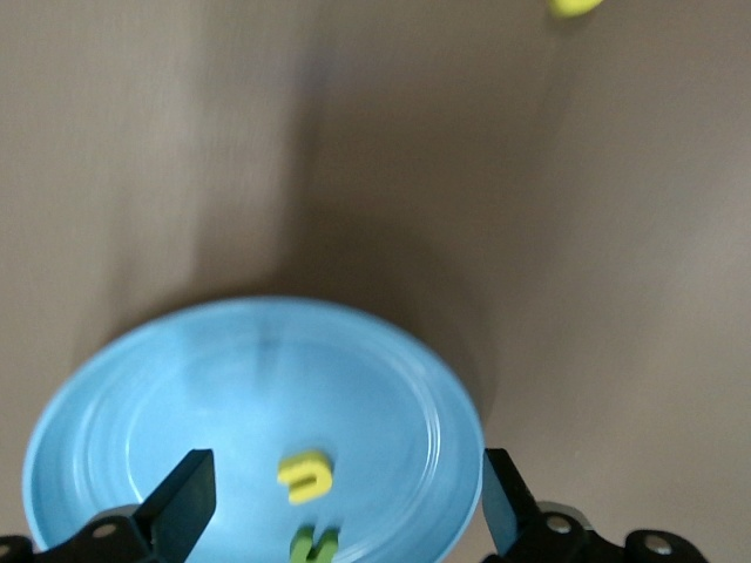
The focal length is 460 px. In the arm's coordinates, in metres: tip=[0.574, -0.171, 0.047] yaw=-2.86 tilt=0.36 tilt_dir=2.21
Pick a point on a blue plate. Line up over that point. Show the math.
Blue plate: at (259, 380)
Going straight down, the gripper lands at: (342, 382)
Offset right in the image ≈ -0.036 m
Offset up in the image ≈ 0.005 m
Image right, in the arm's axes = (cos(yaw), sin(yaw)) = (cos(-2.86), sin(-2.86)) = (-0.961, -0.278)
Image up, in the arm's axes = (-sin(yaw), cos(yaw)) = (0.278, -0.961)
Move = offset right × image right + offset up × image up = -0.036 × (-0.961, -0.278) + 0.005 × (0.278, -0.961) = (0.036, 0.005) m
New position = tip + move = (0.574, -0.171) + (0.036, 0.005) = (0.610, -0.166) m
Distance to move = √(0.036² + 0.005²) = 0.036 m
Lined up already (within 0.02 m)? 0.036 ≥ 0.02, so no
